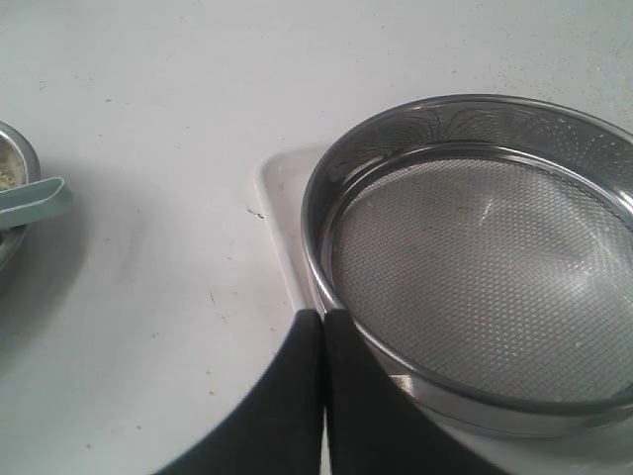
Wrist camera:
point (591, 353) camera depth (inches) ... 9.9
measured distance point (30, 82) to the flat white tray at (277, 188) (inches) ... 10.6
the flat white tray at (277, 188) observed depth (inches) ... 13.4
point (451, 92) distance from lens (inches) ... 17.1
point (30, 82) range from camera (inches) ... 17.4
